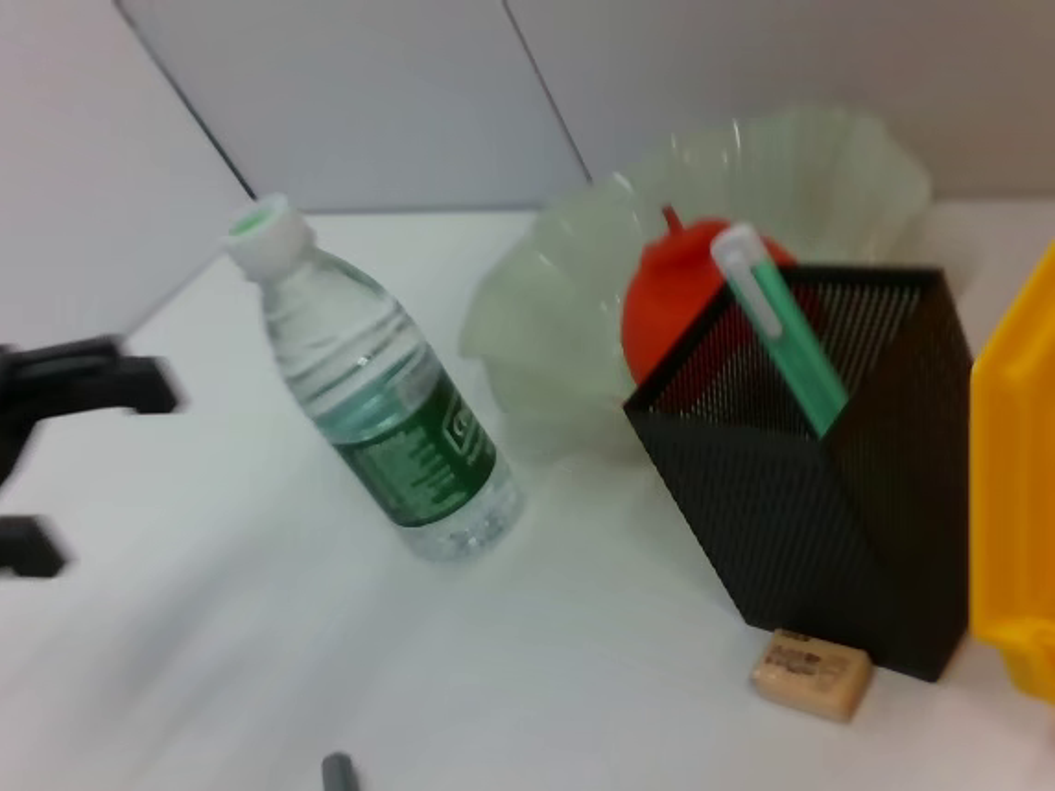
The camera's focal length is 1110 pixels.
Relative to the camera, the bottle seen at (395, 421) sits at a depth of 45.7 cm.
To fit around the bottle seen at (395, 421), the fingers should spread 5.8 cm.
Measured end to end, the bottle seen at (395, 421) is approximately 17.8 cm.
